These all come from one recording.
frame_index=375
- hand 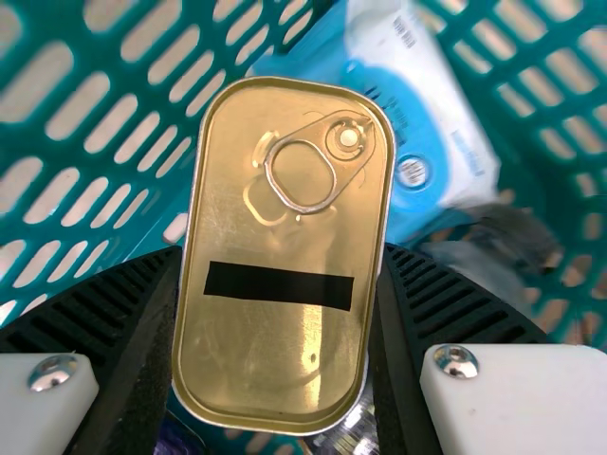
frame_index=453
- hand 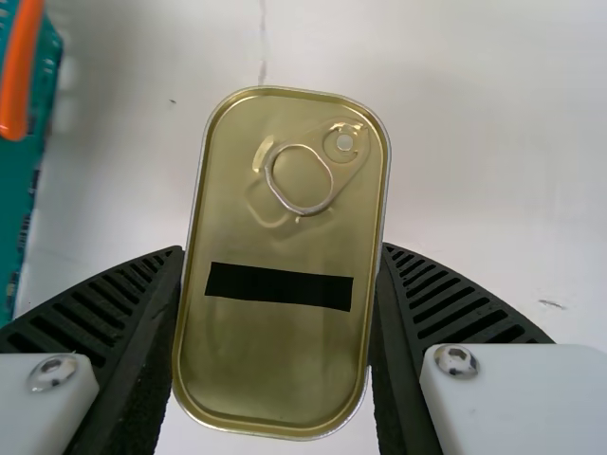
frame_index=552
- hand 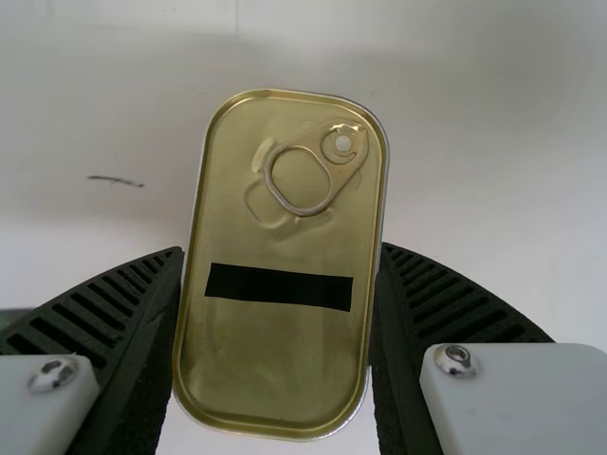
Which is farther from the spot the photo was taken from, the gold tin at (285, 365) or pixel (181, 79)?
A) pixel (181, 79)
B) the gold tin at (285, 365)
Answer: A) pixel (181, 79)
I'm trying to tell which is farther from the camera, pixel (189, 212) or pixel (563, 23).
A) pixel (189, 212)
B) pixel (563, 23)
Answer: B) pixel (563, 23)
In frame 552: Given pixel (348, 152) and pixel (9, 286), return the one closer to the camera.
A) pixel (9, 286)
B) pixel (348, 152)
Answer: B) pixel (348, 152)
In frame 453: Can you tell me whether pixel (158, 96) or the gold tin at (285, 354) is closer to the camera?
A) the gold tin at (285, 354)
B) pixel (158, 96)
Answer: A) the gold tin at (285, 354)
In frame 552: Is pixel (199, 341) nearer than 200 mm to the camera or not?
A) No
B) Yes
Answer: B) Yes
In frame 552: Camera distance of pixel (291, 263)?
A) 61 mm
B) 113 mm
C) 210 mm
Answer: B) 113 mm
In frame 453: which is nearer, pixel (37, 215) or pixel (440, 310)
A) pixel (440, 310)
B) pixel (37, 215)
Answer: A) pixel (440, 310)
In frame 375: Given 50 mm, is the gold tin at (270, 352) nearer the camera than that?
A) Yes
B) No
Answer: B) No
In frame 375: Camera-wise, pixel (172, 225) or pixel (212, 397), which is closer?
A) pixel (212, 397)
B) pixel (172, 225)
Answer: A) pixel (212, 397)
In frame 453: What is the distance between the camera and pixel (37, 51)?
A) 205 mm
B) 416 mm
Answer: A) 205 mm
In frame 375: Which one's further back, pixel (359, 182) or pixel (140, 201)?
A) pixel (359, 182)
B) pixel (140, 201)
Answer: B) pixel (140, 201)
